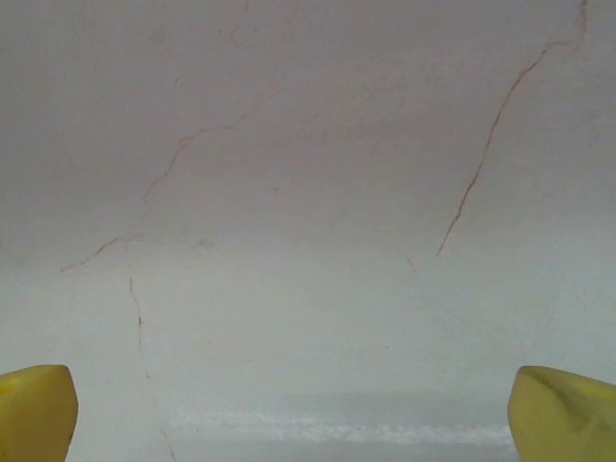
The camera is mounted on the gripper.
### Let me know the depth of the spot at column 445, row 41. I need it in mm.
Maybe 158 mm.

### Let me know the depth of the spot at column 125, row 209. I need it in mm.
Maybe 197 mm.

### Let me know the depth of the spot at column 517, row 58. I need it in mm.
Maybe 153 mm.

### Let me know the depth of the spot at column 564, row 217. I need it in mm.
Maybe 153 mm.

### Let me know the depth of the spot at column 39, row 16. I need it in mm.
Maybe 200 mm.

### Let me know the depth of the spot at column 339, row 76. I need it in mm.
Maybe 168 mm.

